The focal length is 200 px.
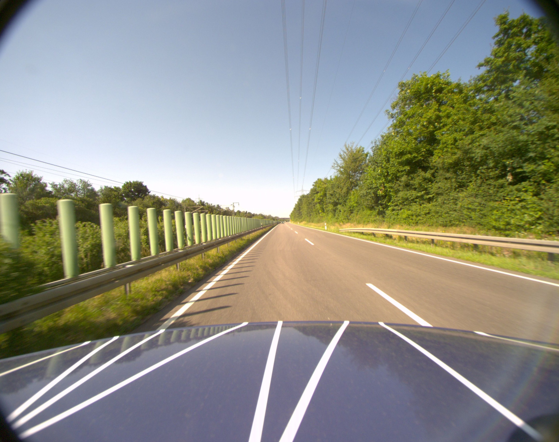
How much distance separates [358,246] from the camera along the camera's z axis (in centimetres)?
1172

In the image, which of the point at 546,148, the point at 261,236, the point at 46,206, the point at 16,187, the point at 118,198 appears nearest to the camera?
the point at 546,148

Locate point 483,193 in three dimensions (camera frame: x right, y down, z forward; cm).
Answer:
(1061, -155, 1027)

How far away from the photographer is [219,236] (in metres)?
10.3

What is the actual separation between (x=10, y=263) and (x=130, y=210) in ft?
181

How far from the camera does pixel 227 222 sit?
12.2 meters

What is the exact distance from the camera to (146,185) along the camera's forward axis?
6229 centimetres

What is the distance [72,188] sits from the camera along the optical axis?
122 ft

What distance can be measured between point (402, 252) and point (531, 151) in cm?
638

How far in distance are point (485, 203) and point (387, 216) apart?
367 inches

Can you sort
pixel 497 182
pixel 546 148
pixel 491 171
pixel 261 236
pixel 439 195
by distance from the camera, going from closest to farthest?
pixel 546 148
pixel 497 182
pixel 491 171
pixel 439 195
pixel 261 236

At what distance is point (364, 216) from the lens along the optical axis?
24461 mm

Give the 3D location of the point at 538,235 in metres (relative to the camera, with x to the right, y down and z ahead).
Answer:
(9.83, 0.46, 7.48)

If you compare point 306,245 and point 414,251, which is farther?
point 306,245

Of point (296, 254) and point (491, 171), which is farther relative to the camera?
point (491, 171)

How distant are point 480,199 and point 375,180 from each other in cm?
840

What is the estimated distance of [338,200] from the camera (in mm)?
33203

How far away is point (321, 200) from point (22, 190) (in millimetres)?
51096

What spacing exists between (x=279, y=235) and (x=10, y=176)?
45.8m

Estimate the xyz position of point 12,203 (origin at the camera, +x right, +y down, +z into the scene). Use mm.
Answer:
(-35155, -2586, 25761)

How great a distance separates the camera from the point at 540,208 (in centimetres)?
768

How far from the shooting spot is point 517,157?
8.53 meters

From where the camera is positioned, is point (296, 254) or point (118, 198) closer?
point (296, 254)
